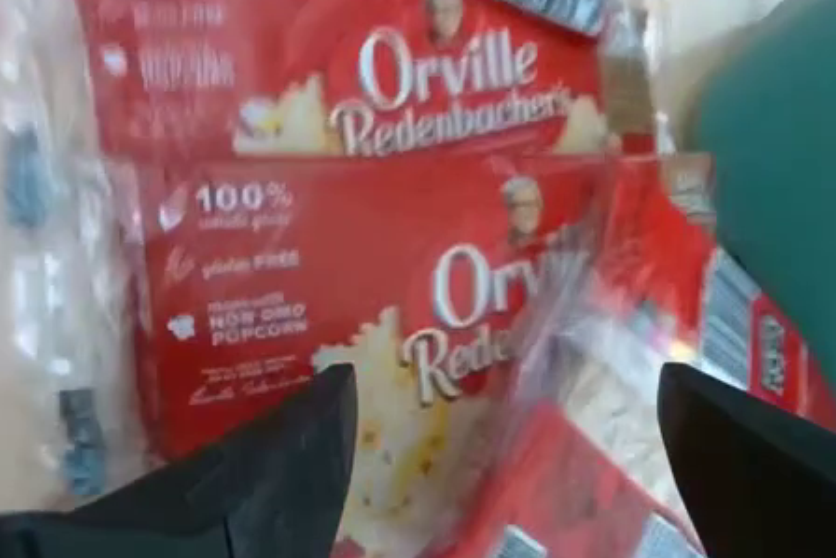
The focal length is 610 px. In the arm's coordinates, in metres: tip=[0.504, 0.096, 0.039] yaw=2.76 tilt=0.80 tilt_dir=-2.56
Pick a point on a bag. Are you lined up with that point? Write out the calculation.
Bag: at (372, 318)
Spot straight below the gripper: (465, 391)
Offset right in the picture ≈ -0.022 m
Offset up in the picture ≈ 0.013 m
Picture right, in the arm's axes = (cos(yaw), sin(yaw)) = (cos(2.76), sin(2.76)) = (-0.928, 0.372)
Picture up, in the arm's axes = (-sin(yaw), cos(yaw)) = (-0.372, -0.928)
Move = offset right × picture right + offset up × picture up = -0.022 × (-0.928, 0.372) + 0.013 × (-0.372, -0.928) = (0.016, -0.020) m
Target = tip + move = (0.504, 0.096) + (0.016, -0.020) = (0.520, 0.076) m
Distance to move = √(0.016² + (-0.020)²) = 0.026 m
Lined up (within 0.02 m)? 0.026 ≥ 0.02, so no
